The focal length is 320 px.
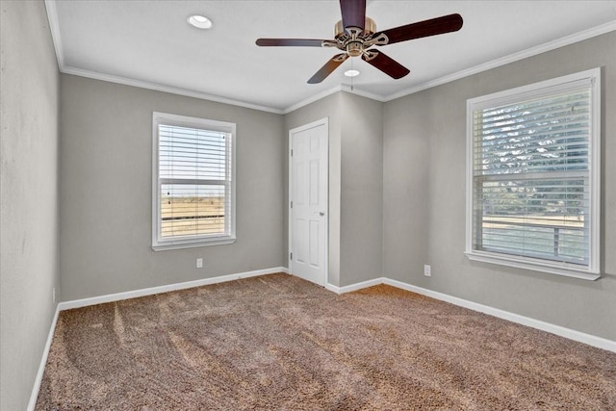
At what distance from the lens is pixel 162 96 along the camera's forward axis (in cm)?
388

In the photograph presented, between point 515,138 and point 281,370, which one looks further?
point 515,138

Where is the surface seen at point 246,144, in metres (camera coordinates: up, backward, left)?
(0.85, -4.56, 0.86)

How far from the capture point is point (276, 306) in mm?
3441

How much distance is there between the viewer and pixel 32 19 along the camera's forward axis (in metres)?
1.77

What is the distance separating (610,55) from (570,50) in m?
0.28

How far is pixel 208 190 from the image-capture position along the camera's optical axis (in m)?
4.26

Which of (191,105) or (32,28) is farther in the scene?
(191,105)

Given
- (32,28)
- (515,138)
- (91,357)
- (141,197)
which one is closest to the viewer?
(32,28)

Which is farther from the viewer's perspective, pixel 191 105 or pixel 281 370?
pixel 191 105

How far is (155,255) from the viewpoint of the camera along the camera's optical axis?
3863 millimetres

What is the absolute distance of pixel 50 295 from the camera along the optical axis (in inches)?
105

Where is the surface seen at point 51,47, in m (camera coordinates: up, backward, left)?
(1.26, -2.59, 2.05)

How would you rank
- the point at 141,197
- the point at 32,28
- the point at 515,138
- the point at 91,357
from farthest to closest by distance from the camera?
the point at 141,197
the point at 515,138
the point at 91,357
the point at 32,28

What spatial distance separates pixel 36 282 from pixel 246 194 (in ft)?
9.18

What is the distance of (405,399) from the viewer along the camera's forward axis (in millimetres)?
1884

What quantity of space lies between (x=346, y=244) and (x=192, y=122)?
8.10 feet

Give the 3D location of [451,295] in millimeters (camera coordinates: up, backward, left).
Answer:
(-987, -3533, -1569)

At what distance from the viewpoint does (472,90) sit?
334cm

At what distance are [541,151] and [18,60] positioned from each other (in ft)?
11.9

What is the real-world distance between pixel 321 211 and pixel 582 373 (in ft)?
9.18

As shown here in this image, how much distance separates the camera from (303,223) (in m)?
4.52

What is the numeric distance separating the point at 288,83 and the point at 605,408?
3734mm
